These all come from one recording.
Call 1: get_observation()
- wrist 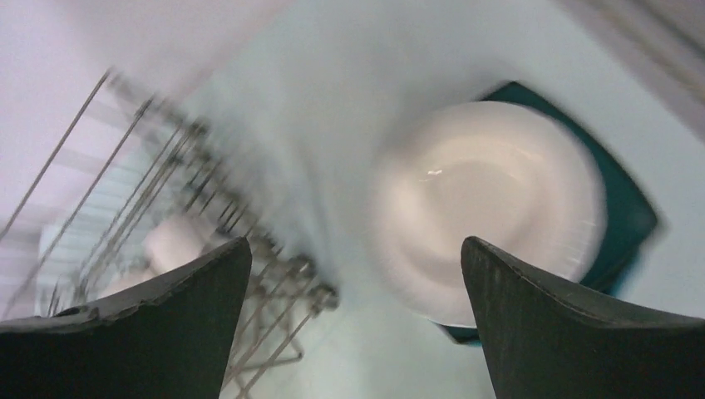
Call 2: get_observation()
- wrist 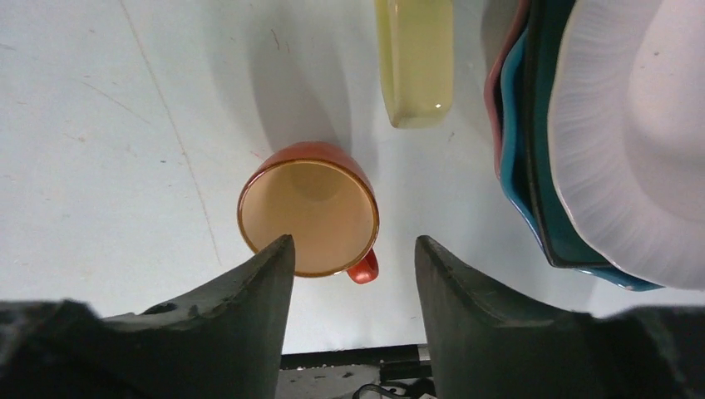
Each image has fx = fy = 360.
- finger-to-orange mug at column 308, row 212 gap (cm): 5
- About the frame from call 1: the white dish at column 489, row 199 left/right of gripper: right
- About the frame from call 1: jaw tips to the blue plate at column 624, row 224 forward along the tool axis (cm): 6
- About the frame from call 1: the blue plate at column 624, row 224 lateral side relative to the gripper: right
